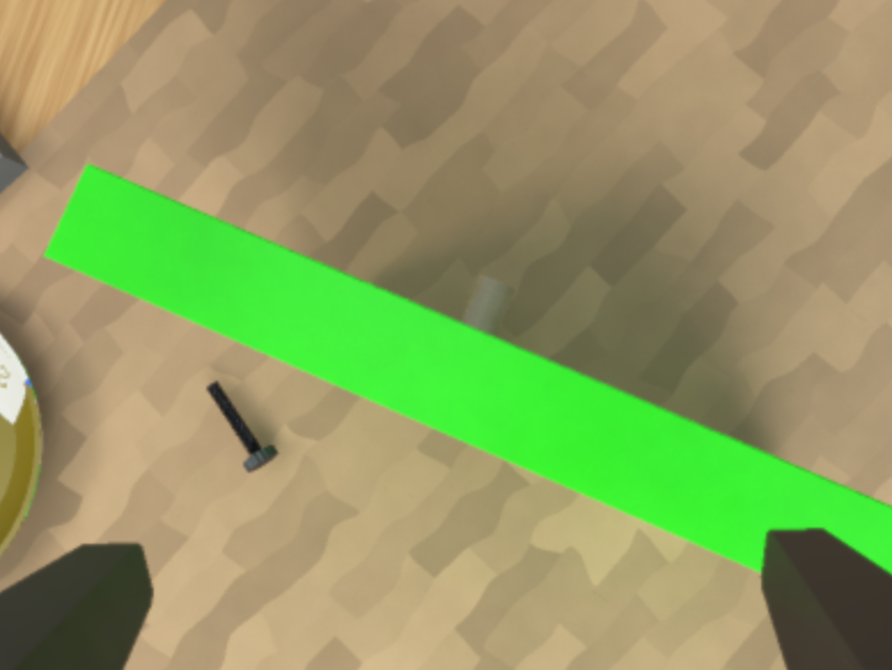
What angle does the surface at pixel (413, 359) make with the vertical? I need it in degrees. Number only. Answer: 90
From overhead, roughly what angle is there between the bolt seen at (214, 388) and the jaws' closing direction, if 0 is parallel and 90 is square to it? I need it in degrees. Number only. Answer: 56
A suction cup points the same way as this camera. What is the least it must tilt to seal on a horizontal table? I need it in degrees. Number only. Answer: 11
